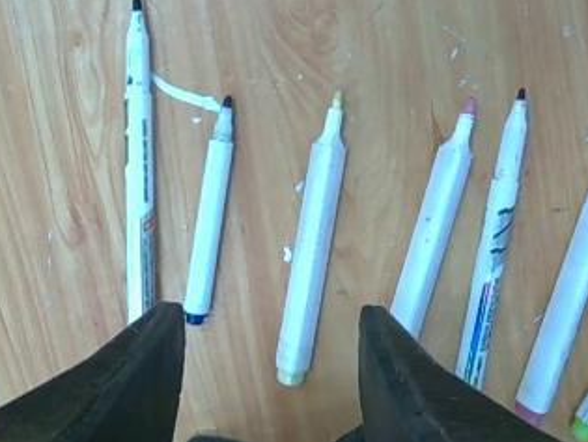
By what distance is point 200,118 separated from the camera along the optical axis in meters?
0.273

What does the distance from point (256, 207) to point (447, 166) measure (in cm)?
7.2

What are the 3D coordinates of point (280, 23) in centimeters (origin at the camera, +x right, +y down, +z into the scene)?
(-0.5, -7.2, 26.6)

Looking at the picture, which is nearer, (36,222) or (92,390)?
(92,390)

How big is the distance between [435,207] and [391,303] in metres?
0.042

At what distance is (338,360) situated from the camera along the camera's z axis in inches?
11.21

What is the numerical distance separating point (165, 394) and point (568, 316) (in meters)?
0.186

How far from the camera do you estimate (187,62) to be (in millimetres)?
270

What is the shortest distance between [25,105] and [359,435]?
0.175 metres

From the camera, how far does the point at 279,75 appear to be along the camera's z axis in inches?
10.57

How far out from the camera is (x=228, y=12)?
26.6 cm

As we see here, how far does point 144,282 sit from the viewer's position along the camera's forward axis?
0.908 feet

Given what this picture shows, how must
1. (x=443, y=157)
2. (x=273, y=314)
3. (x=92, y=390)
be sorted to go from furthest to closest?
1. (x=273, y=314)
2. (x=443, y=157)
3. (x=92, y=390)

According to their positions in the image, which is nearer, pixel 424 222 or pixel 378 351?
pixel 378 351

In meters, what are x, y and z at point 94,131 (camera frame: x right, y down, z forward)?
(-0.076, -0.034, 0.277)

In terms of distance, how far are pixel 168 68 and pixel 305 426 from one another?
0.149 m

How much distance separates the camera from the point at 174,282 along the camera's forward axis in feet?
0.933

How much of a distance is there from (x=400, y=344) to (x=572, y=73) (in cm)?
18.1

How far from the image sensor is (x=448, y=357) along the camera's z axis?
0.280 meters

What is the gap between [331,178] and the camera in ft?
0.875

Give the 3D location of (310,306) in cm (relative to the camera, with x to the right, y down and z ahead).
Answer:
(0.6, 3.3, 27.7)

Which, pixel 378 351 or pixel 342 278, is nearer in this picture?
pixel 378 351

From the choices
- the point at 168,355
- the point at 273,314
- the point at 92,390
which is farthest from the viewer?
the point at 273,314
